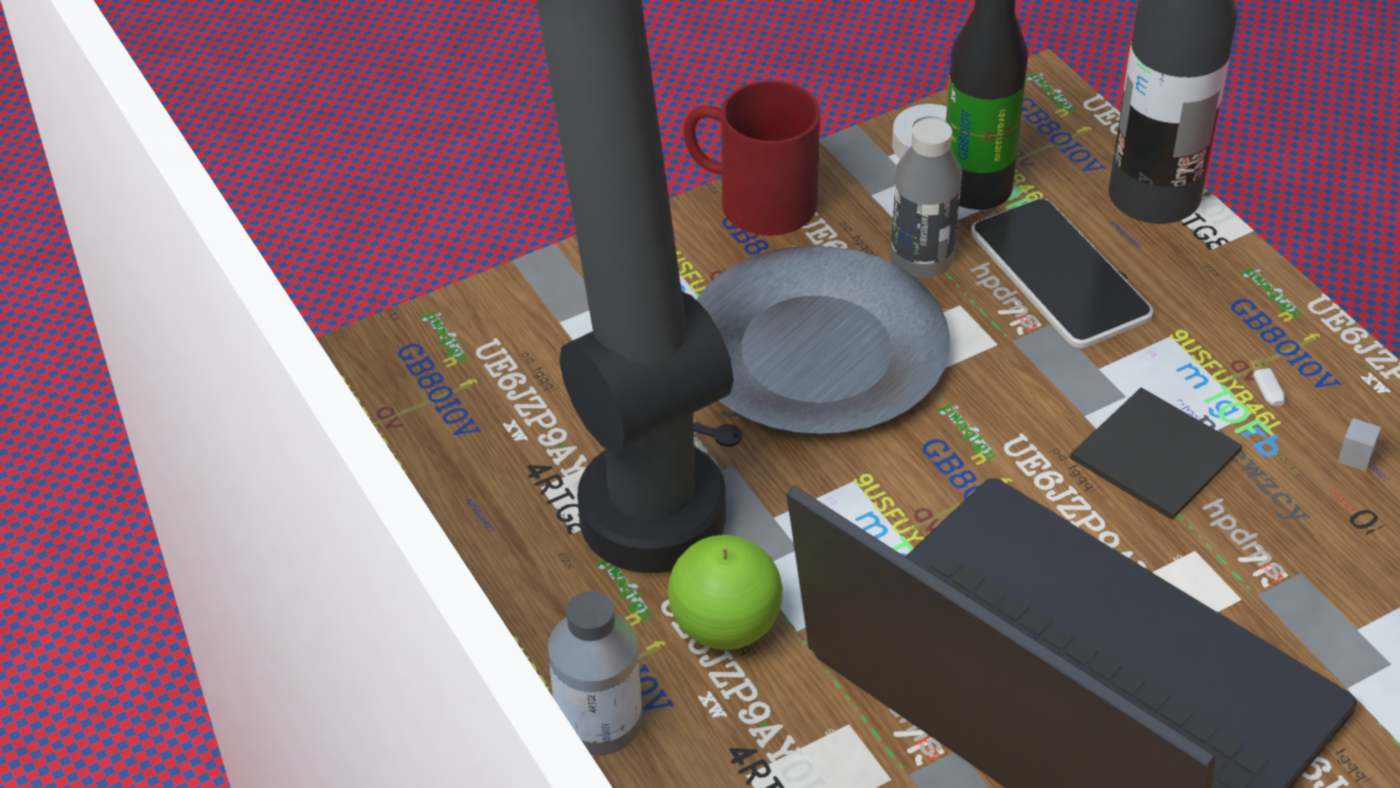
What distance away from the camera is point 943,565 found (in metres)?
1.567

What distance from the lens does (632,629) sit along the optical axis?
4.732 feet

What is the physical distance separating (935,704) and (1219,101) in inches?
23.32

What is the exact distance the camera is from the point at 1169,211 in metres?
1.818

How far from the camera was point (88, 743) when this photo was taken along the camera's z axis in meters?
2.549

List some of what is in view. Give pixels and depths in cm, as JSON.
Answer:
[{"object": "key", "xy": [721, 433], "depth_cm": 166.9}, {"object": "phone", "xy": [1061, 273], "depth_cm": 177.6}]

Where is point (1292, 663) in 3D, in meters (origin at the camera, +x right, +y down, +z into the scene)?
(0.397, 0.181, 1.506)

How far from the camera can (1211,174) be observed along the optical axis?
10.491 feet

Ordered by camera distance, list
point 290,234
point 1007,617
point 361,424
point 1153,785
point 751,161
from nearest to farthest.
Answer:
point 361,424 < point 1153,785 < point 1007,617 < point 751,161 < point 290,234

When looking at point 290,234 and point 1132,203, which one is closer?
point 1132,203

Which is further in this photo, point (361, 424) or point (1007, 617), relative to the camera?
point (1007, 617)

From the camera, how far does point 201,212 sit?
1.129 meters

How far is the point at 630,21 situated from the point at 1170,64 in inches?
22.05

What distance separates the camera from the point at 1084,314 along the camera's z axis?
1.744 metres

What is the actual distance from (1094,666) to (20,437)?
5.850 feet

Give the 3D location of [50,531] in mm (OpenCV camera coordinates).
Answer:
(-799, 169, 2767)

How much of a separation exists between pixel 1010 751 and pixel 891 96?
2.034 m

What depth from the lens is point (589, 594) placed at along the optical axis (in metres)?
1.420
